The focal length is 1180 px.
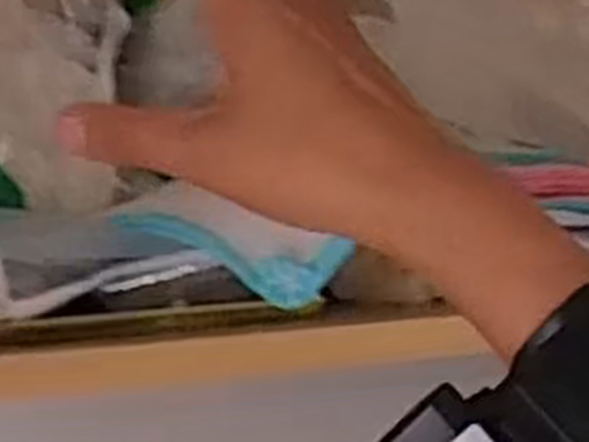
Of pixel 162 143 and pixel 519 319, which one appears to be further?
pixel 162 143

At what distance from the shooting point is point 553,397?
0.33m

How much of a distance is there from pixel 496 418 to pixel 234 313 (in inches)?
7.66

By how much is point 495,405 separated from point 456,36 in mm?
332

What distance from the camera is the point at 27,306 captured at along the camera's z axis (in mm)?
467

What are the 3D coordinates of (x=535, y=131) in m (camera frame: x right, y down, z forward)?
(0.135, -0.051, 0.650)

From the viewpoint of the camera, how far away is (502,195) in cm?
35.2

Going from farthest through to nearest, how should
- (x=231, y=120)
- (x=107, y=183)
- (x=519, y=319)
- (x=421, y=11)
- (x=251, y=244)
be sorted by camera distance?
1. (x=421, y=11)
2. (x=107, y=183)
3. (x=251, y=244)
4. (x=231, y=120)
5. (x=519, y=319)

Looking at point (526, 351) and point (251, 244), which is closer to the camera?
point (526, 351)

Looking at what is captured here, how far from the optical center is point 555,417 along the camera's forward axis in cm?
33.1

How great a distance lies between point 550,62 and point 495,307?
0.34 m

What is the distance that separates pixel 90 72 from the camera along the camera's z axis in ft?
1.79

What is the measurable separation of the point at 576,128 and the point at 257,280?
0.831 feet

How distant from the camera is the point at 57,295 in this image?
0.48 m

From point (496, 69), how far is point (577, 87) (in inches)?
1.82

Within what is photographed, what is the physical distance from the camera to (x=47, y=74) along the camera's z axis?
532 millimetres

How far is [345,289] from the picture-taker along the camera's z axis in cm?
62.1

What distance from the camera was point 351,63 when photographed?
37.9 centimetres

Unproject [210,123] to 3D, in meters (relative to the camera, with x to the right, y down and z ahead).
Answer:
(-0.027, -0.032, 0.395)

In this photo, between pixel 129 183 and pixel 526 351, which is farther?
pixel 129 183

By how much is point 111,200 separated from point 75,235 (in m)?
0.05

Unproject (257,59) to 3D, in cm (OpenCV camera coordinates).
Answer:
(-1.2, -5.3, 38.7)

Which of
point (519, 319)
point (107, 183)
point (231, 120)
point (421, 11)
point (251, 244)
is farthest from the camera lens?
point (421, 11)
